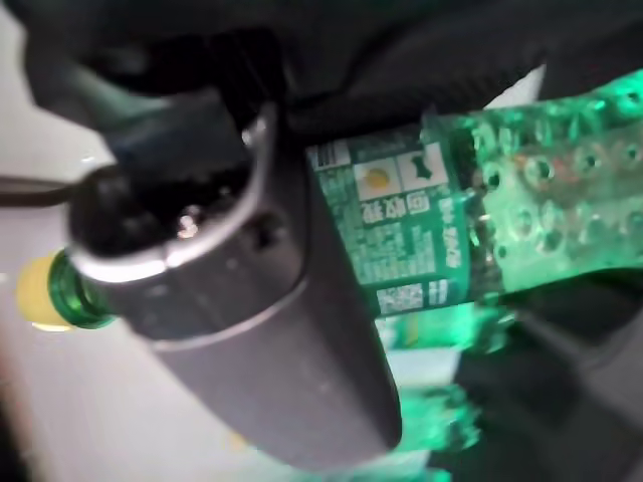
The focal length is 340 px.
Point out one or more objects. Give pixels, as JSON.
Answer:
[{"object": "upright green plastic drink bottle", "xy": [442, 226]}]

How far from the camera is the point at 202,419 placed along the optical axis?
0.853 ft
